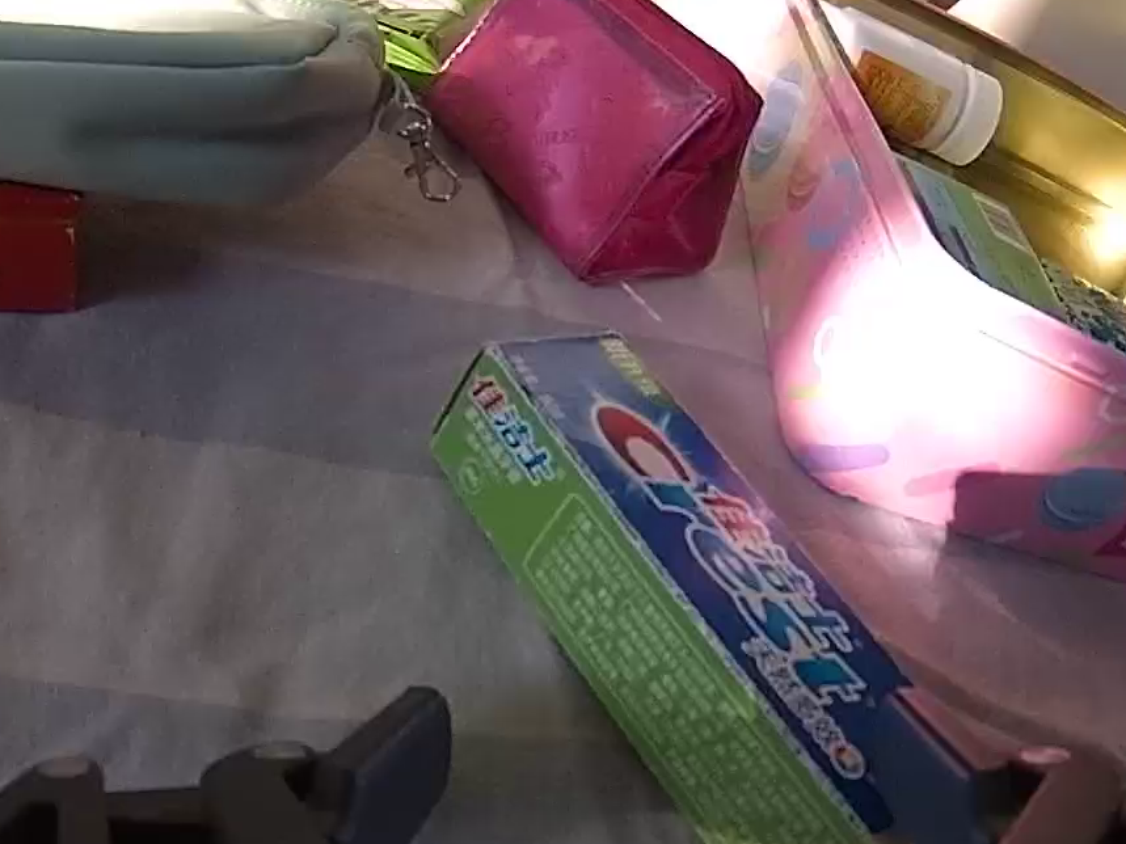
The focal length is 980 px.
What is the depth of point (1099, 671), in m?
0.253
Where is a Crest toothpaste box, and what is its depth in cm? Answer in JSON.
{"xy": [671, 586], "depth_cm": 16.2}
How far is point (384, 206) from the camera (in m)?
0.265
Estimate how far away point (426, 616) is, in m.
0.186
